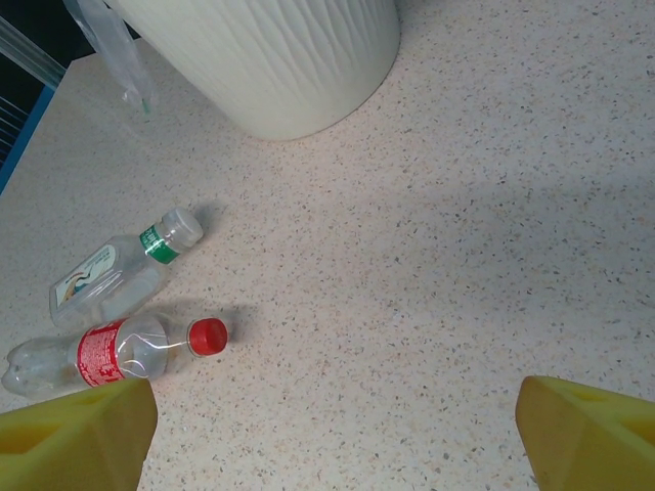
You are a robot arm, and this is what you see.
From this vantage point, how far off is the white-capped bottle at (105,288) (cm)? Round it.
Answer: The depth is 39 cm.
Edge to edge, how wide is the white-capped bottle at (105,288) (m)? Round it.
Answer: 0.07 m wide.
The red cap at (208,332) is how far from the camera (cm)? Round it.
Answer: Estimated at 32 cm.
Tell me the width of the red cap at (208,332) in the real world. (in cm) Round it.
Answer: About 3 cm across.
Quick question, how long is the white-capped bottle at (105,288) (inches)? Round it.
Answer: Around 7 in, longest side.
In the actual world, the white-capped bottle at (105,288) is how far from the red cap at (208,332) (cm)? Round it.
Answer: Straight line: 14 cm.
